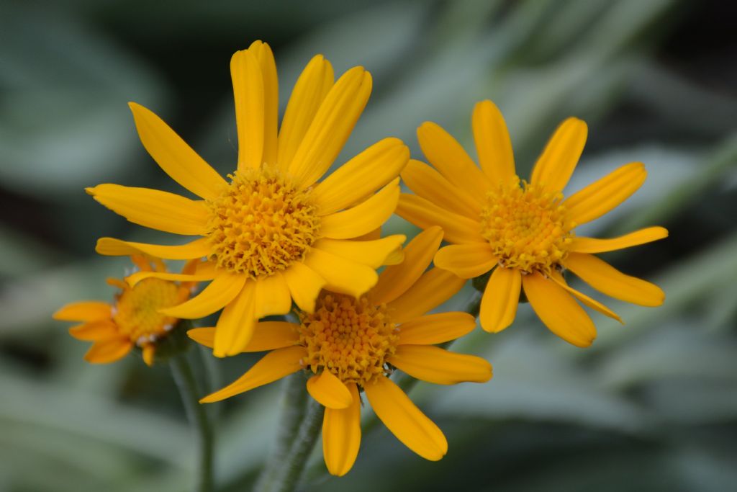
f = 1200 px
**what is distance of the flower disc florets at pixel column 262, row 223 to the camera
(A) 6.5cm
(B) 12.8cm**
(B) 12.8cm

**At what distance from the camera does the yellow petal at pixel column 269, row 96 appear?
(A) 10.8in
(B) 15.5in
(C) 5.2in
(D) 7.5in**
(C) 5.2in

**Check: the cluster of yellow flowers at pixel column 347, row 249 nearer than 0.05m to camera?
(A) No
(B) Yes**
(A) No

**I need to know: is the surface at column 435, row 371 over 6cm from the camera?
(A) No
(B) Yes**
(B) Yes

